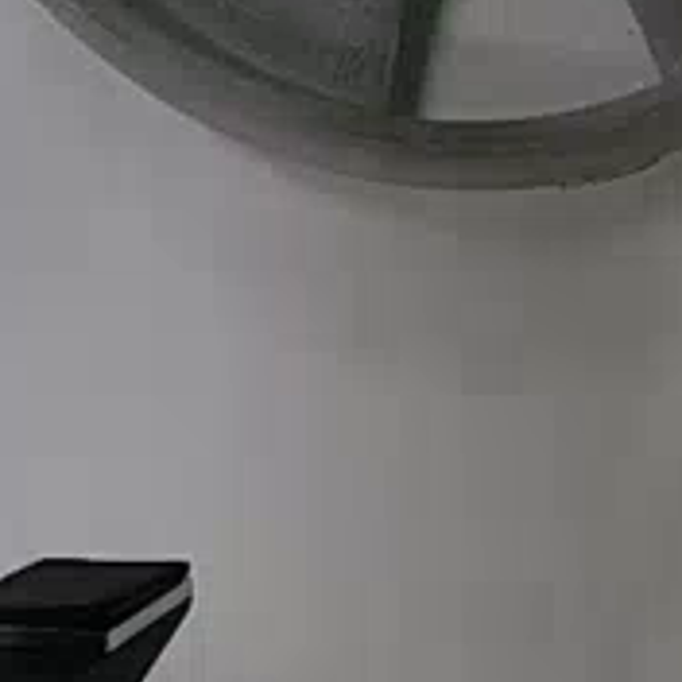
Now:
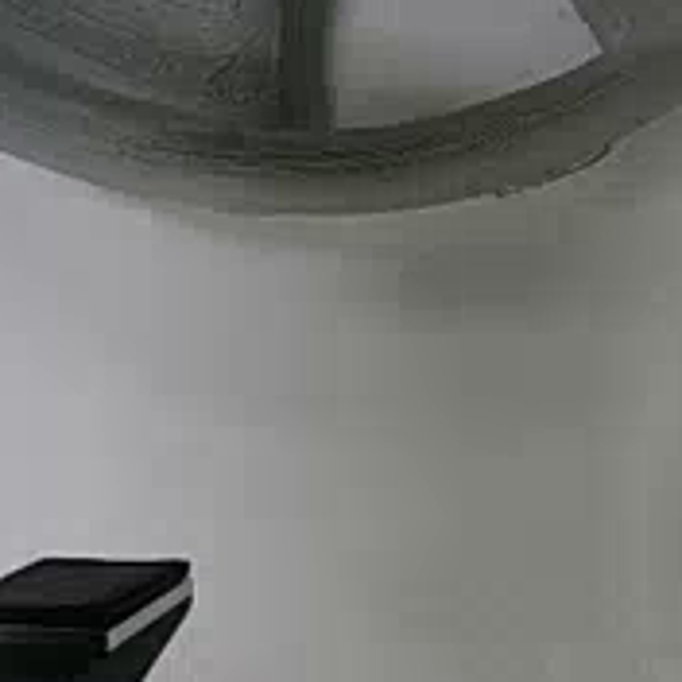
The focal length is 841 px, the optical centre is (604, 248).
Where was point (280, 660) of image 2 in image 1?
[332, 550]
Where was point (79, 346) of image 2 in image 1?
[200, 270]
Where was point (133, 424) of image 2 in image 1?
[236, 339]
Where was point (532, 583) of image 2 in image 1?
[547, 516]
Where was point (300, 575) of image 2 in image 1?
[356, 482]
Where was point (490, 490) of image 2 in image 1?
[521, 433]
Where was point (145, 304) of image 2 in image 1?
[257, 241]
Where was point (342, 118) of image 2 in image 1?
[438, 107]
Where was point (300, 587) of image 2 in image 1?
[355, 492]
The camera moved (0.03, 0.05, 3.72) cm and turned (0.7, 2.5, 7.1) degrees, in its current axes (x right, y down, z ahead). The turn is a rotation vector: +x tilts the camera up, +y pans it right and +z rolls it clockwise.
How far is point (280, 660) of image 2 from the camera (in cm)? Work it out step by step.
Match in image 1: (332, 550)
Lens distortion: small
Without the rotation = (332, 550) rotated by (-0.7, -2.5, -7.1) degrees = (331, 600)
Disparity in y = 600 - 660 = -60 px
Pixels from centre = 600 - 248 = 352 px
Depth = (focal length · move down - pixels from centre · move ahead) / disparity = (841 · 0.05 - 352 · 3.72) / (-60) = (42.05 - 1309.44) / (-60) = -1267.39 / (-60) = 21.1 cm
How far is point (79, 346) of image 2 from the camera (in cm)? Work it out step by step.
Match in image 1: (200, 270)
Lens distortion: too large to triangulate
Estimated depth ≈ 20.3 cm
